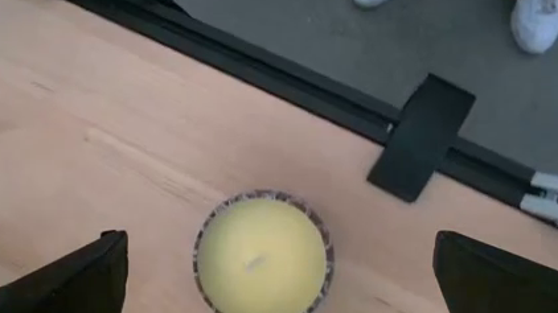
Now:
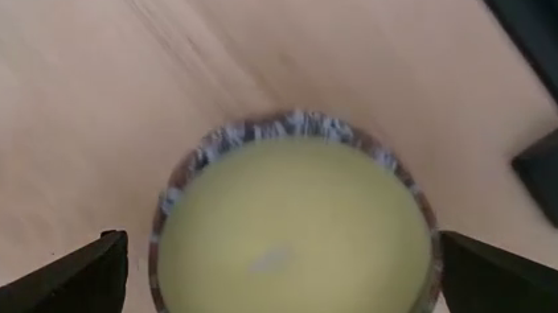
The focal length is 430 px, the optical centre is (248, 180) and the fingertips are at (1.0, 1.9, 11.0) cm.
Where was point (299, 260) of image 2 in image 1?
[262, 261]
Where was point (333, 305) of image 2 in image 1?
[286, 278]
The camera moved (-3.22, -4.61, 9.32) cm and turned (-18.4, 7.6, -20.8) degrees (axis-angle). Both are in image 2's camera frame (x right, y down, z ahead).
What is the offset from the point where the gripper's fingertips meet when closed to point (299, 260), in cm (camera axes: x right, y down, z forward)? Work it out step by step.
In image 1: (262, 261)
Lens distortion: small
Without the rotation = (262, 261) rotated by (18.4, -7.6, 20.8) degrees = (201, 114)
Disparity in y = 114 − 260 = -146 px
Pixels from centre = 114 − 180 = -66 px
Depth = (focal length × move down − pixels from centre × move ahead) ÷ disparity = (430 × (-4.61) − (-66) × 9.32) ÷ (-146) = (-1982.3 − (-615.12)) ÷ (-146) = -1367.18 ÷ (-146) = 9.4 cm
Right of the camera = (x − centre x) × depth ÷ focal length = (299 − 248) × 9.4 ÷ 430 = 1.1 cm
Down from the camera = (y − centre y) × depth ÷ focal length = (260 − 180) × 9.4 ÷ 430 = 1.7 cm
Offset = (right, down, depth) − fingertips = (1.1, 1.7, 9.4) − (1.0, 1.9, 11.0) = (0.1, -0.2, -1.6) cm
If I closed now, would that point be between the fingertips? yes
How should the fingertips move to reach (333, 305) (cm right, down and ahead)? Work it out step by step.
In image 1: (286, 278)
Lens distortion: small
Without the rotation = (286, 278) rotated by (18.4, -7.6, 20.8) degrees = (218, 138)
Disparity in y = 138 − 305 = -167 px
Pixels from centre = 138 − 180 = -42 px
Depth = (focal length × move down − pixels from centre × move ahead) ÷ disparity = (430 × (-4.61) − (-42) × 9.32) ÷ (-167) = (-1982.3 − (-391.44)) ÷ (-167) = -1590.86 ÷ (-167) = 9.5 cm
Right of the camera = (x − centre x) × depth ÷ focal length = (333 − 248) × 9.5 ÷ 430 = 1.9 cm
Down from the camera = (y − centre y) × depth ÷ focal length = (305 − 180) × 9.5 ÷ 430 = 2.8 cm
Offset = (right, down, depth) − fingertips = (1.9, 2.8, 9.5) − (1.0, 1.9, 11.0) = (0.9, 0.9, -1.5) cm
If I closed now, would that point be between the fingertips? yes
